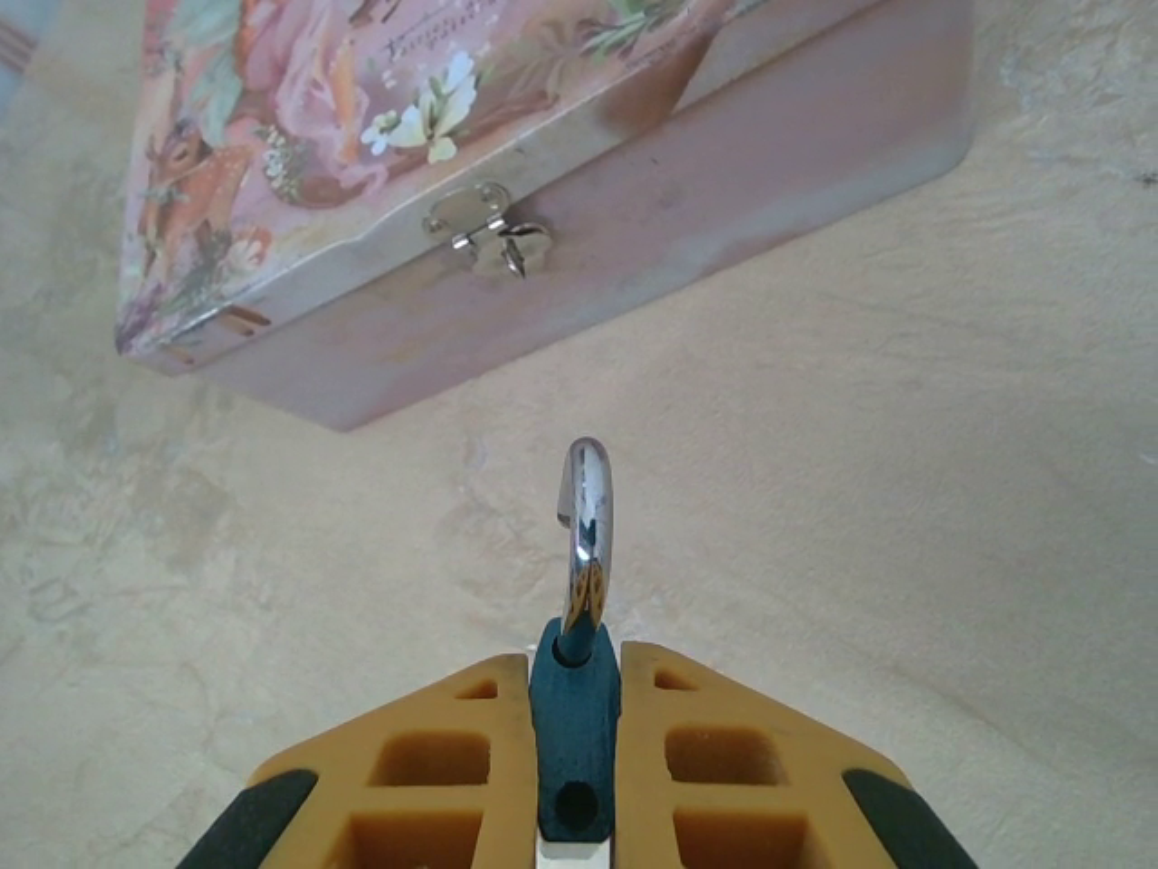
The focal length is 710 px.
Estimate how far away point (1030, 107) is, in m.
0.191
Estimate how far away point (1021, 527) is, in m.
0.165
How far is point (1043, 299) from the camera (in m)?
0.177
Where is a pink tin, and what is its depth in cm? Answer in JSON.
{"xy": [391, 194], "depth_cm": 17.1}
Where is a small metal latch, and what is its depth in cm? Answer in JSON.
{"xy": [467, 218], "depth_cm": 17.3}
